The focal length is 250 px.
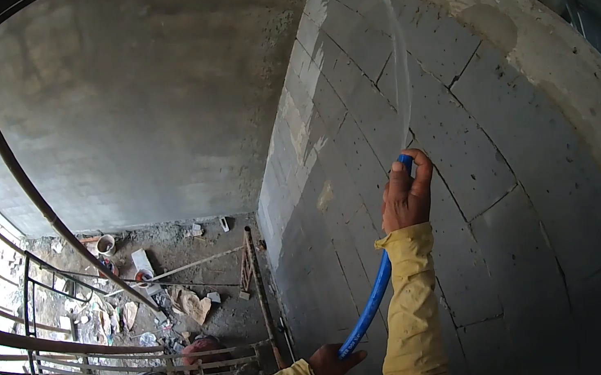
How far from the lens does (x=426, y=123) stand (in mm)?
676

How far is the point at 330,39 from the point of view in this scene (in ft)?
3.63

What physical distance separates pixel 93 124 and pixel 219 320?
94.36 inches

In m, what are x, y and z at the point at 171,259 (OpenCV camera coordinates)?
(-1.574, 0.867, 2.685)

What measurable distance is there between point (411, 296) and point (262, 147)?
7.051 ft

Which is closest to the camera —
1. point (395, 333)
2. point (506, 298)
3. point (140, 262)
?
point (395, 333)

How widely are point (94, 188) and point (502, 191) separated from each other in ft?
9.92

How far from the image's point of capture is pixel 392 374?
268 millimetres

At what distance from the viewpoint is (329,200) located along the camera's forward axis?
1.34m

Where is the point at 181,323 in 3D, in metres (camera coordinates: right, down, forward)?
(-1.343, 1.524, 2.289)

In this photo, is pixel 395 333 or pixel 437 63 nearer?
pixel 395 333

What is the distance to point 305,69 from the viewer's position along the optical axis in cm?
141.0

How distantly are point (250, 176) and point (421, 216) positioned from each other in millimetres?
2386

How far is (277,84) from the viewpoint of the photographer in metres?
1.79

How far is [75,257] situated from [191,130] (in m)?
2.56

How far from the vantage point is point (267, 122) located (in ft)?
6.86

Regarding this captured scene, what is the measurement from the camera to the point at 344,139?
1127 mm

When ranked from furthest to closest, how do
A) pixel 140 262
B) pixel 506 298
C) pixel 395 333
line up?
pixel 140 262 > pixel 506 298 > pixel 395 333

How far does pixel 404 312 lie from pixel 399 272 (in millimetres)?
59

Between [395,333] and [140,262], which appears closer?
[395,333]

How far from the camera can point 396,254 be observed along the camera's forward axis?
0.31 metres

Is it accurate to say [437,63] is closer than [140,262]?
Yes

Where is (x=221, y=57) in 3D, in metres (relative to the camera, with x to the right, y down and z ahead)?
(-0.530, -0.888, 1.476)
